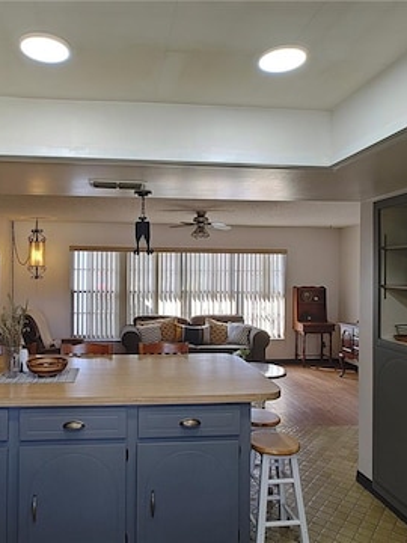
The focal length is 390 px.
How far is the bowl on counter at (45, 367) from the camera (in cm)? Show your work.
Endpoints: (27, 365), (67, 365)
True size ≈ 23.8 cm
Size in pixels = 67 − 27 = 40 px
Distance from the camera = focal length × true size ÷ size in pixels = 390 × 23.8 ÷ 40 = 232.1 cm
